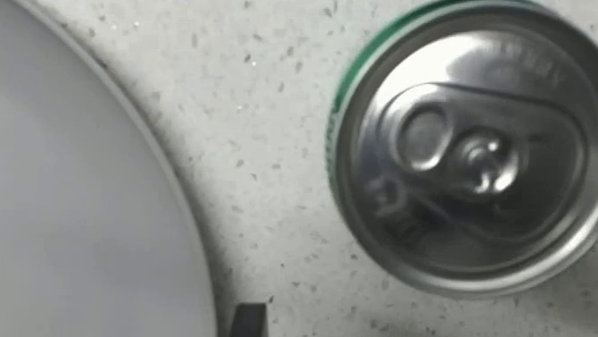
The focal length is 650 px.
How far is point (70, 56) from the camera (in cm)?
20.2
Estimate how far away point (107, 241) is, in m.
0.227
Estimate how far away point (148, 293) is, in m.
0.231
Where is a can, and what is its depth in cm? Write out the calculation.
Position in the image: (479, 128)
Endpoints: (422, 289), (530, 2)
Size in the image = sqrt((530 - 422)**2 + (289 - 2)**2) = 307 px
Actual size ~ 5.5 cm
Depth = focal length * actual size / size in the image = 650 * 5.5 / 307 = 11.6 cm
